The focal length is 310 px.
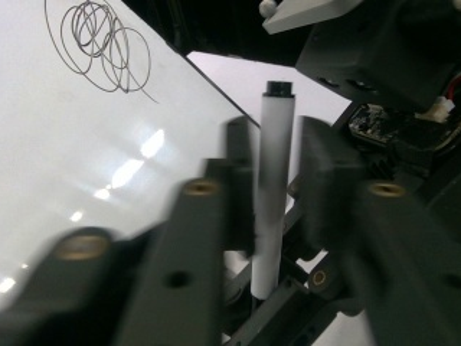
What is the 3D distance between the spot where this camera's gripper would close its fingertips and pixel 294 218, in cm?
5.1

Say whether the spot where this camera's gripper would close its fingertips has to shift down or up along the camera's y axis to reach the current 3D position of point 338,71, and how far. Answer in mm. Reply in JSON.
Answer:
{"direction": "up", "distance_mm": 25}

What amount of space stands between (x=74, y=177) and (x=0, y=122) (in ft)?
0.173

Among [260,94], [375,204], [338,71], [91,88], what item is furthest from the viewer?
[260,94]

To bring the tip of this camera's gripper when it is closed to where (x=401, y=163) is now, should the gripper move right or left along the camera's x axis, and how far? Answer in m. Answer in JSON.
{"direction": "right", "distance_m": 0.046}

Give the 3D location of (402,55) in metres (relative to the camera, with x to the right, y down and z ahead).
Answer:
(0.046, -0.031, 0.079)

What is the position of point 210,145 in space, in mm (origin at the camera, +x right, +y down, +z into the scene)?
(-15, -22, 253)

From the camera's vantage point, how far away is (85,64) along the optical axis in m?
0.232

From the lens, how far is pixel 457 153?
93mm

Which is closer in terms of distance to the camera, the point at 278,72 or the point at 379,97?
the point at 379,97

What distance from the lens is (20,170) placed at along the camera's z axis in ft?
0.641

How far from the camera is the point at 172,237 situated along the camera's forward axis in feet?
0.207

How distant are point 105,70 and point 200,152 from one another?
91 mm

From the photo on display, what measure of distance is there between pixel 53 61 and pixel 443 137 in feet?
0.782

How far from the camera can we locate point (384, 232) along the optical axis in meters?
0.057

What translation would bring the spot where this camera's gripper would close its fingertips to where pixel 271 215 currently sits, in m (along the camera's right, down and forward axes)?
(0.002, 0.020, 0.005)

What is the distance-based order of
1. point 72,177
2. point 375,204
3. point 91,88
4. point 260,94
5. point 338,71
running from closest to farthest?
1. point 375,204
2. point 338,71
3. point 72,177
4. point 91,88
5. point 260,94

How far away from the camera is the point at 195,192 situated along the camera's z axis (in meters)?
0.078

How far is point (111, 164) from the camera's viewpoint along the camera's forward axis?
21.7cm

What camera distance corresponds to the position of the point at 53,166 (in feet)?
0.667

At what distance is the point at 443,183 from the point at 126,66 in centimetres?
22.7

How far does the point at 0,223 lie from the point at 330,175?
0.187m

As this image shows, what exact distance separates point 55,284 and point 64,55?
21.9cm

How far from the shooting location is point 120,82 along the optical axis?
0.783 ft

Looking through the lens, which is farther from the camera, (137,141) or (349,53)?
(137,141)

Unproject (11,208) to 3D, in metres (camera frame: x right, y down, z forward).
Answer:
(-0.124, 0.020, 0.187)

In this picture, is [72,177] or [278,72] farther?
[278,72]
